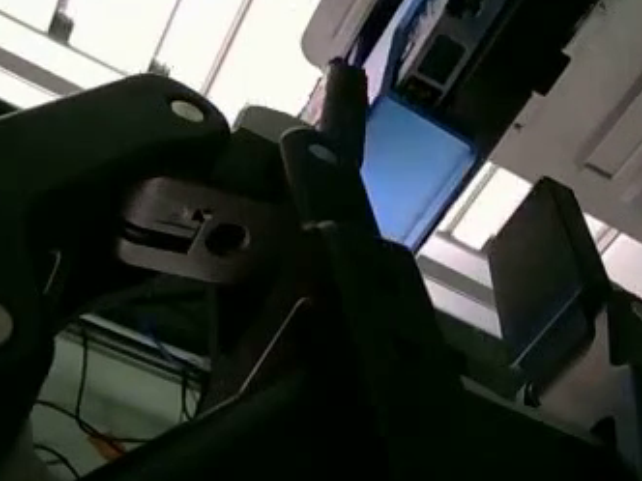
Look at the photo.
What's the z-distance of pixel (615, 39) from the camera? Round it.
0.27 m or so.
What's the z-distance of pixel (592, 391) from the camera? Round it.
0.11 m or so.
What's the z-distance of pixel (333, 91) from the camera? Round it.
0.14 m or so.
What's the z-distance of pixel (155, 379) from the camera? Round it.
1.37 m or so.
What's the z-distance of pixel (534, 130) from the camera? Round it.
0.29 m or so.
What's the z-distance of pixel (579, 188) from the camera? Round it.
0.30 m or so.
